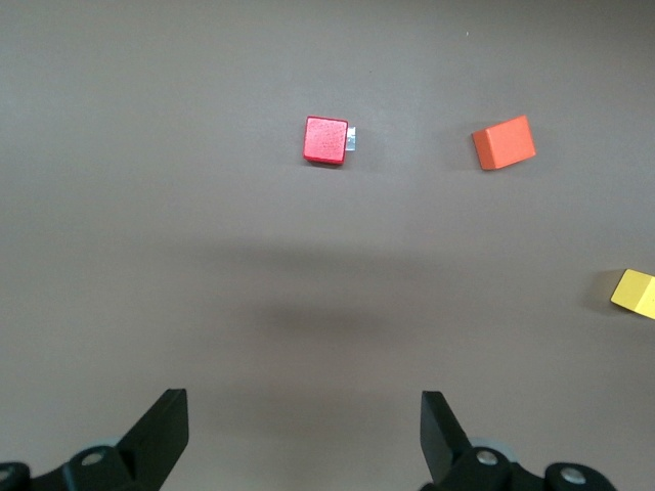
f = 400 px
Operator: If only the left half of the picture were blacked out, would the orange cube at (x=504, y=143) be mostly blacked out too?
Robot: No
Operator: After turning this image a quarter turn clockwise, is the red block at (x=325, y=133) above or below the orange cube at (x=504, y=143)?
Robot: Above
